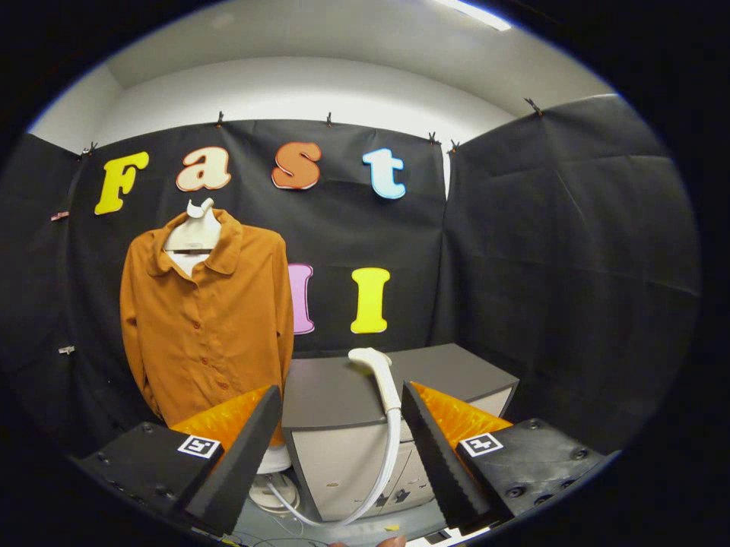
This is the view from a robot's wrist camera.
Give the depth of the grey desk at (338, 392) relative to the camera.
The depth is 46.5 centimeters.
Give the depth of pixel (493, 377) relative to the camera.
The depth is 48.9 centimeters.
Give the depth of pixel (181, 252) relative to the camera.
The depth is 44.9 centimeters.
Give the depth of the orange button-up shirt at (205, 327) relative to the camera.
The depth is 44.0 centimeters.
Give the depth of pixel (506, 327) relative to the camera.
The depth is 78.2 centimeters.
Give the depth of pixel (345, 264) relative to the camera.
The depth is 100.2 centimeters.
